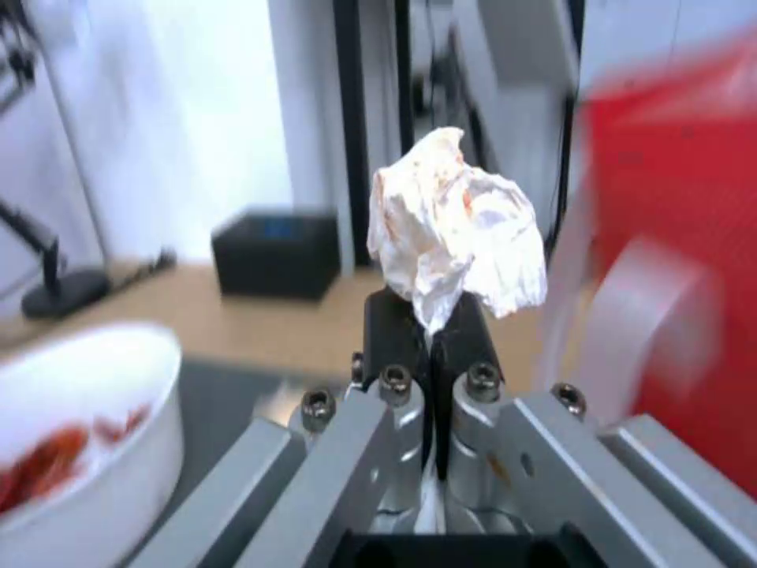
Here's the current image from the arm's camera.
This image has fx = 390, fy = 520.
Please estimate the real-world length of the black box at pixel (269, 255), taking its longest visible dimension. -> 8.7 inches
the bowl vs the black box at pixel (269, 255), which is further away -> the black box
